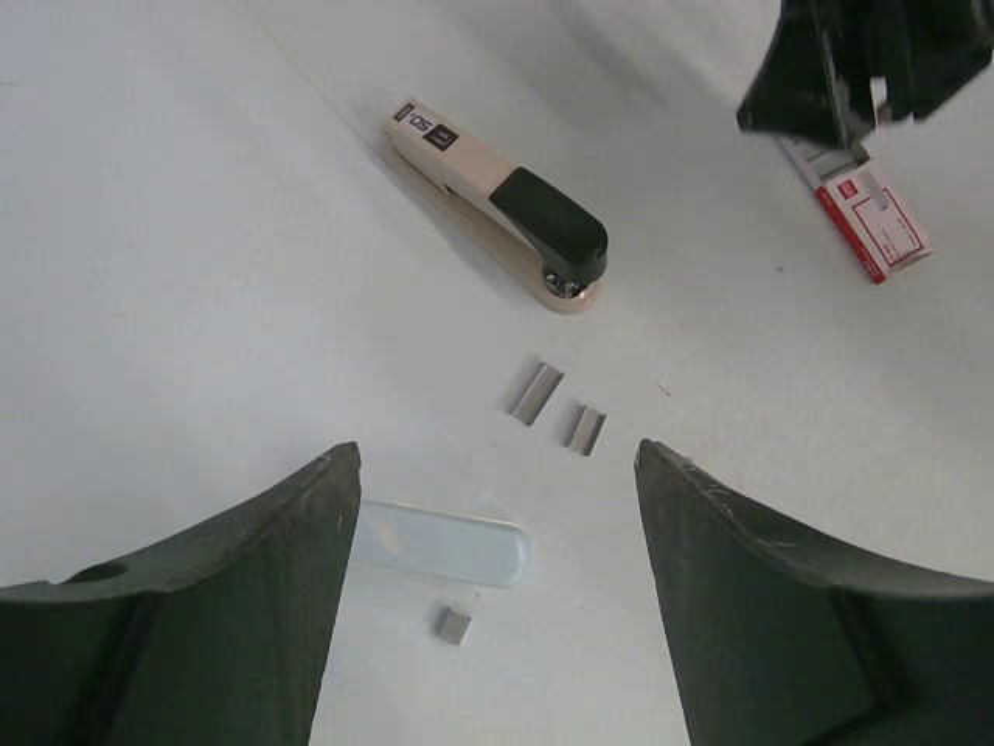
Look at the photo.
Query: What's the distance from my viewpoint to the packet at (870,226)? A rough figure will do.
Result: 14in
Query: how far forward must the claw go to be level with the stapler at (497,210)
A rough figure will do.
Result: 7in
Query: What's the along-axis gap between the gripper tips and the staples at (536,392)? A rough figure will do.
Result: 5in
Query: How should I move, left or right, to get my gripper in line with the staples at (536,392)?
Result: right
Query: Based on this wrist cam shot, is the packet at (870,226) left of where the TCP is now?
Result: no
